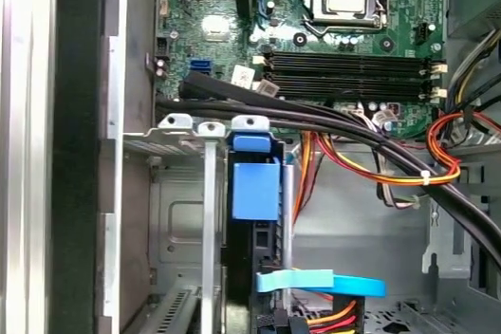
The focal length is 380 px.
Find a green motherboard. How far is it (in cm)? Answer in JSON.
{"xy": [199, 24], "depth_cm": 31.2}
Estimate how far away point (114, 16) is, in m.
0.160
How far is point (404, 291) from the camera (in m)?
0.336
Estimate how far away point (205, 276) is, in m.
0.176
